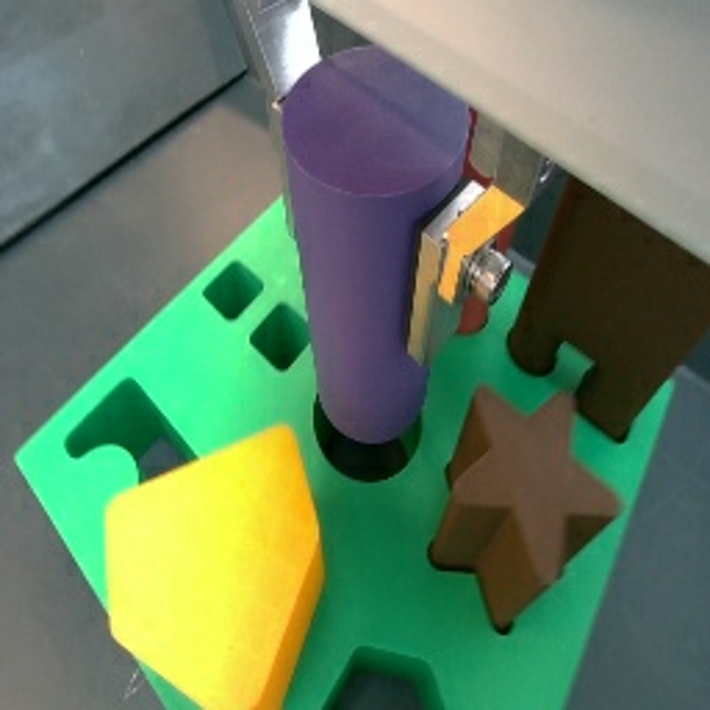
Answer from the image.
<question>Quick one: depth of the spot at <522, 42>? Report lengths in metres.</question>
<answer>Somewhere near 0.064 m.</answer>
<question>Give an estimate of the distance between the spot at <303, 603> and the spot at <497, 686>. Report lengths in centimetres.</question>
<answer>Straight line: 7.9 cm.</answer>
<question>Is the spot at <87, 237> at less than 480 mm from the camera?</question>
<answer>Yes</answer>
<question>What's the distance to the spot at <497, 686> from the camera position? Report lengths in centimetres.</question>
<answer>The spot at <497, 686> sits about 15.8 cm away.</answer>
